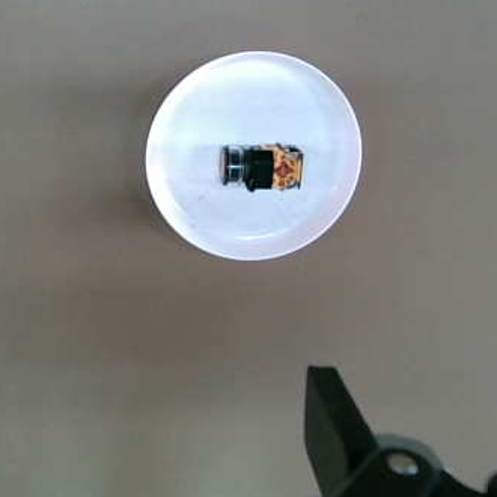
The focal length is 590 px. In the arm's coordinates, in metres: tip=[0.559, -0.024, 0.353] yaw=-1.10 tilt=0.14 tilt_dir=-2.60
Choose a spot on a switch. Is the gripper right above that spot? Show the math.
Switch: pixel (264, 169)
Going straight down, the gripper lands at: (157, 137)
Gap right in the image ≈ 0.089 m
Gap up in the image ≈ -0.025 m
Image right, in the arm's axes = (cos(yaw), sin(yaw)) = (cos(-1.10), sin(-1.10)) = (0.454, -0.891)
Image up, in the arm's axes = (-sin(yaw), cos(yaw)) = (0.891, 0.454)
Move = gap right × image right + gap up × image up = 0.089 × (0.454, -0.891) + (-0.025) × (0.891, 0.454) = (0.018, -0.091) m
New position = tip + move = (0.559, -0.024) + (0.018, -0.091) = (0.577, -0.115) m
Length of the move = √(0.018² + (-0.091)²) = 0.093 m
Lined up (within 0.02 m)? 0.093 ≥ 0.02, so no
